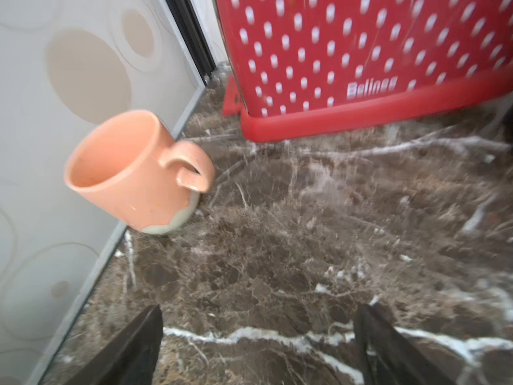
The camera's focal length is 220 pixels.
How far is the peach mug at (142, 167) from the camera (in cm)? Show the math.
Physical size ~ 8.5 cm
Endpoints: (111, 214), (167, 131)
Size in the image = sqrt((167 - 111)**2 + (214 - 131)**2) = 100 px
Depth = focal length * physical size / size in the image = 220 * 8.5 / 100 = 18.7 cm
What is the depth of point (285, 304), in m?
0.176
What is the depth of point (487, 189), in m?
0.181
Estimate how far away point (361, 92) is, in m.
0.208
